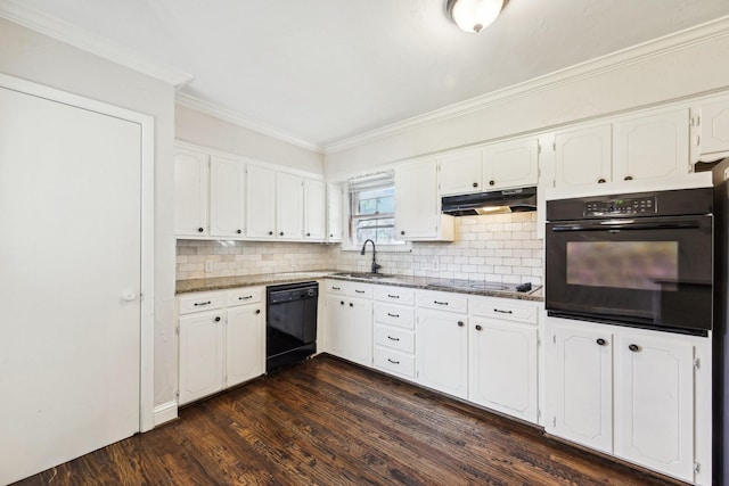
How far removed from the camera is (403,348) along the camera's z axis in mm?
2879

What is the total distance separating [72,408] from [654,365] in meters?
3.48

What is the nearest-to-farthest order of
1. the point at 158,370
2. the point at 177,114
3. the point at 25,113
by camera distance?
the point at 25,113 < the point at 158,370 < the point at 177,114

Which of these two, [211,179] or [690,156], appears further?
[211,179]

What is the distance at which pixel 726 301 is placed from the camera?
1.58 meters

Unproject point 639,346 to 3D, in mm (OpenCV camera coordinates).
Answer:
(1602, 604, 1769)

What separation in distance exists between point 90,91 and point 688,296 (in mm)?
3745

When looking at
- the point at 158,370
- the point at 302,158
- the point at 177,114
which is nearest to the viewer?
the point at 158,370

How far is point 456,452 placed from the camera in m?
1.94

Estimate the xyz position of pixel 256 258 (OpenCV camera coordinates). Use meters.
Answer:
(-1.25, 0.19, 3.53)

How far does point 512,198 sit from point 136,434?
3.32 meters

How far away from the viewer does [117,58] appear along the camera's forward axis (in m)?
2.04

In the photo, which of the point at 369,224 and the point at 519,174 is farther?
the point at 369,224

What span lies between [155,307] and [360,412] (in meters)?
1.74

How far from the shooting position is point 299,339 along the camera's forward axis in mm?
3240

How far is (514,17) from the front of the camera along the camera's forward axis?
172cm

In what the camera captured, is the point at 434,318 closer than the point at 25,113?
No

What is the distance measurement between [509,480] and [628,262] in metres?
1.44

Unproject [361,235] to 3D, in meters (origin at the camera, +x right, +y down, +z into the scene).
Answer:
(-0.04, -0.11, 4.08)

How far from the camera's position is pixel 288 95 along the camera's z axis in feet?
8.72

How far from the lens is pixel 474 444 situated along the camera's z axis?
2018mm

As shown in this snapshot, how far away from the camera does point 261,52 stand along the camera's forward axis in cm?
207

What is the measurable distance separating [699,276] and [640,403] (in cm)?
79
